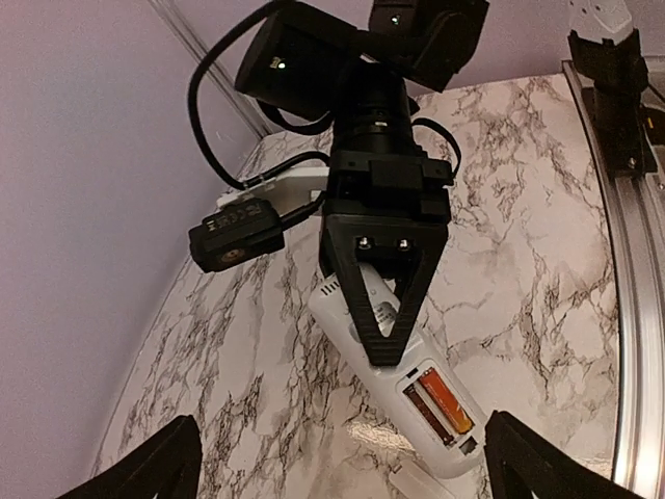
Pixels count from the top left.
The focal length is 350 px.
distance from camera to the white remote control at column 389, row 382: 0.177 m
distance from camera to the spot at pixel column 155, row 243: 0.648 m
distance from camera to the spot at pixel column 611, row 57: 0.253 m
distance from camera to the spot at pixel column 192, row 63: 0.712 m
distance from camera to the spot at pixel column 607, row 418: 0.206 m
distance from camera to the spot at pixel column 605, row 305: 0.259 m
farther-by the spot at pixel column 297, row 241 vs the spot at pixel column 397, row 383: 0.350 m
